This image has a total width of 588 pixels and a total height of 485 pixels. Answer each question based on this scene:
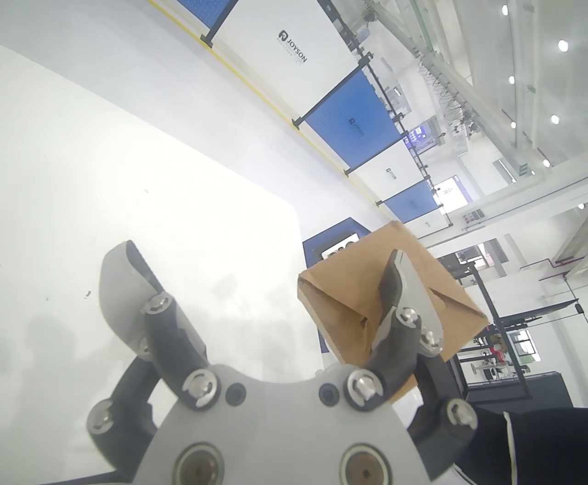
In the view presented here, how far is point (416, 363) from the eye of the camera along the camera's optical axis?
8.0cm

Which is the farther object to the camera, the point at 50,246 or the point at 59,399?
the point at 50,246

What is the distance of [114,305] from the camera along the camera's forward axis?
0.262 feet

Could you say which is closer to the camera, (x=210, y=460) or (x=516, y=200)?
(x=210, y=460)

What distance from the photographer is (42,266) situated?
26.1 centimetres

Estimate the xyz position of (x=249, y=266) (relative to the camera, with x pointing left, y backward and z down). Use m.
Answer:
(0.087, -0.528, 0.057)

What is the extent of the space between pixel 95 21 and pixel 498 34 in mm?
5910

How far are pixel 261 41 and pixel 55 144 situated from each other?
2862mm

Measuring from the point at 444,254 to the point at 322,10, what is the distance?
19.504ft

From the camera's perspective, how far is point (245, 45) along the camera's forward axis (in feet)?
7.685

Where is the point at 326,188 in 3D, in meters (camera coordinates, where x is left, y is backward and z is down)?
(-0.578, -3.130, -0.772)

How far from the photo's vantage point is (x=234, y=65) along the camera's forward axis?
2517mm

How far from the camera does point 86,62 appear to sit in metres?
1.164

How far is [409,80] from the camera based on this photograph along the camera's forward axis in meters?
4.644

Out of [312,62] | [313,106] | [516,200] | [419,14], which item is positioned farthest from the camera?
[516,200]

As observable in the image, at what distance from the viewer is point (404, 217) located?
5.263 metres

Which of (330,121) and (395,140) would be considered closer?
(330,121)

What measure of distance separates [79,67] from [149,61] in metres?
0.583

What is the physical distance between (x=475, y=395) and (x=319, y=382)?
2.037 meters

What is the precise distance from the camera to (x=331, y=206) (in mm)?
2991

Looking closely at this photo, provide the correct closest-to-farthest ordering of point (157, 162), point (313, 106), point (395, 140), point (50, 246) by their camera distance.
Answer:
1. point (50, 246)
2. point (157, 162)
3. point (313, 106)
4. point (395, 140)

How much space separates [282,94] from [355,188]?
214.2 cm

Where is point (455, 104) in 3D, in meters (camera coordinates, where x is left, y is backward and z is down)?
(-3.938, -4.845, -3.198)
